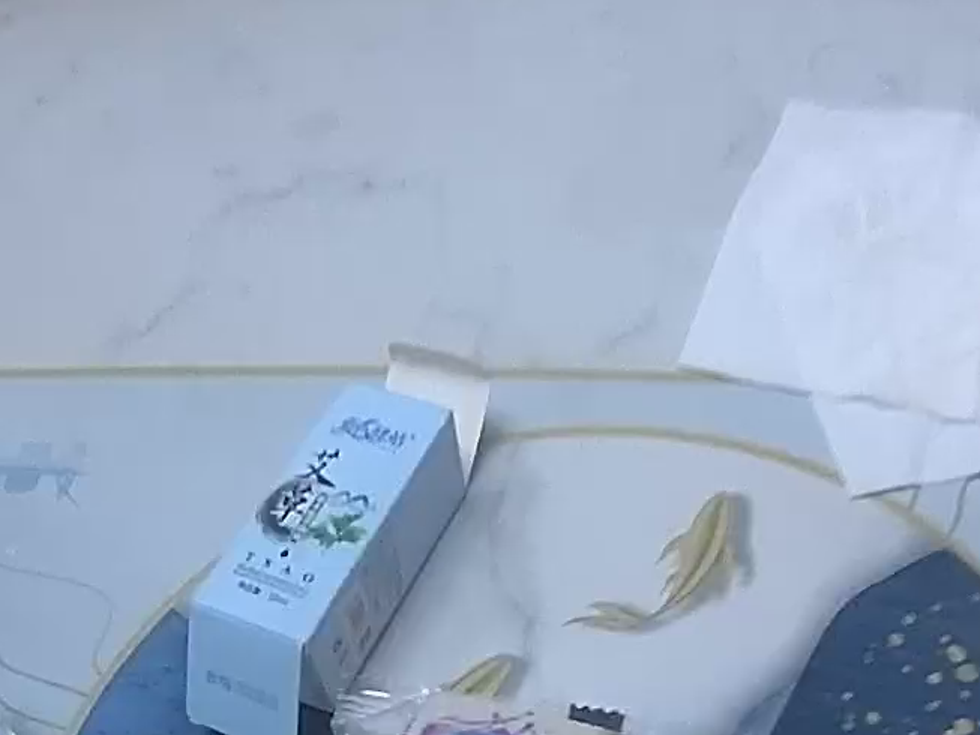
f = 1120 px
<question>How much does the box at [332, 548] measure along its longest side, in cm?</question>
<answer>8.8 cm</answer>
<question>How far off is the box at [332, 548] from whoever took this picture, in cm?</question>
<answer>23.4 cm</answer>
<question>Find the true width of the box at [332, 548]. [cm]</question>
<answer>3.9 cm</answer>
